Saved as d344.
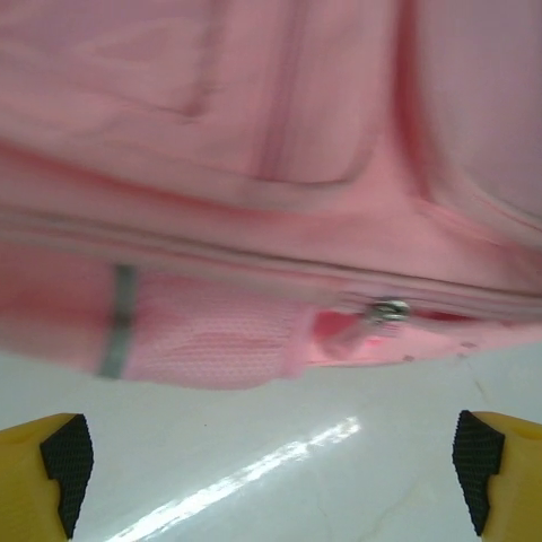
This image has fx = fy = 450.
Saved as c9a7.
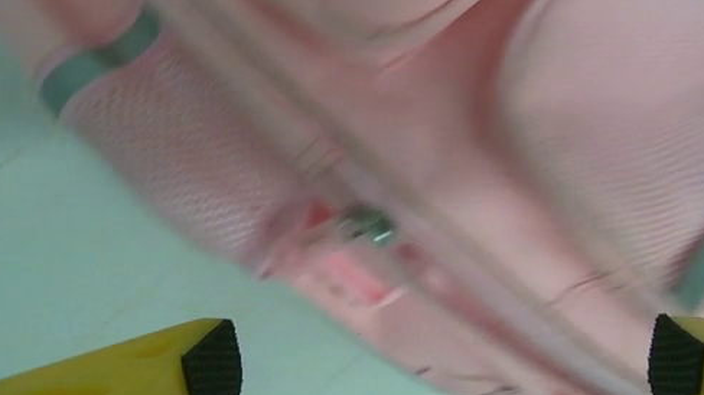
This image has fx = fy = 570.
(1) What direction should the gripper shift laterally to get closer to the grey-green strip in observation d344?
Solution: left
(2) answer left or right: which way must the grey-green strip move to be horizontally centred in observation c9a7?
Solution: right
